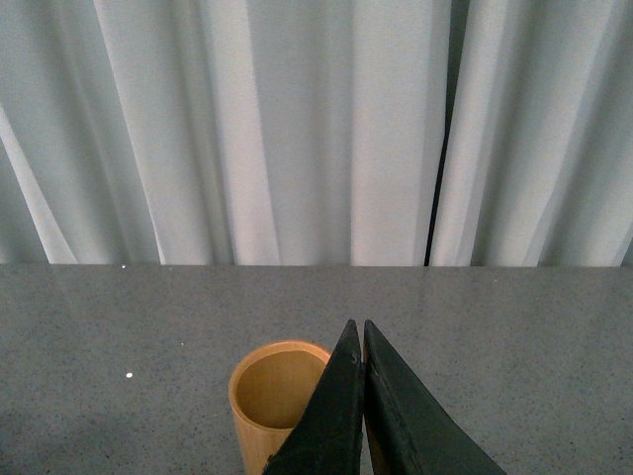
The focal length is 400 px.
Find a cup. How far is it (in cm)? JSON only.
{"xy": [275, 378], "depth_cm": 30.4}
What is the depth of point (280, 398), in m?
0.313
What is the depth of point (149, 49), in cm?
48.0
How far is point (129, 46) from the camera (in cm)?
46.9
